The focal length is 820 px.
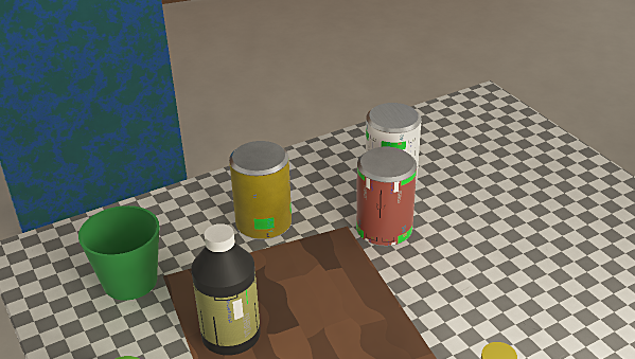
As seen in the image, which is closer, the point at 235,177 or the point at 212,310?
the point at 212,310

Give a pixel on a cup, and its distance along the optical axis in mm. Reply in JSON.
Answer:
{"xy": [119, 238], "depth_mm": 1005}

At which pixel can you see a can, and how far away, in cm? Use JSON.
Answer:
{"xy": [261, 190], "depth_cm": 100.8}

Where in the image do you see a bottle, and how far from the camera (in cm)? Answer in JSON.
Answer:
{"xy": [226, 293], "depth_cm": 84.7}

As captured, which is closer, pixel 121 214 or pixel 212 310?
pixel 212 310

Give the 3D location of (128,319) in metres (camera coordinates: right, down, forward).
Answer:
(-0.218, 0.162, 0.951)

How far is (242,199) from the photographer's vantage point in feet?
3.37

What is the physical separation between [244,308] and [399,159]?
0.918 ft

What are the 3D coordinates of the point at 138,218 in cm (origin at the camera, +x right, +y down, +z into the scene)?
(-21.6, 4.7, 99.2)

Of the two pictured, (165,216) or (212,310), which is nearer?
(212,310)

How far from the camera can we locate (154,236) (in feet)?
3.09

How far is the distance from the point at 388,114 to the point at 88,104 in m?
1.52

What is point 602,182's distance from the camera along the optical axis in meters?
1.15

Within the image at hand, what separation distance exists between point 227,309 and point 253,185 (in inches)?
7.66

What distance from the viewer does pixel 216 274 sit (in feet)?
2.76

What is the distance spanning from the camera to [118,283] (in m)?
0.95

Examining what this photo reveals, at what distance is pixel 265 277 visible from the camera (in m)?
1.00

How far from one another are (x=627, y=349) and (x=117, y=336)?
57.4 cm

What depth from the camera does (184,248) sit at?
1.05 meters

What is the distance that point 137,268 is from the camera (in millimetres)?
943
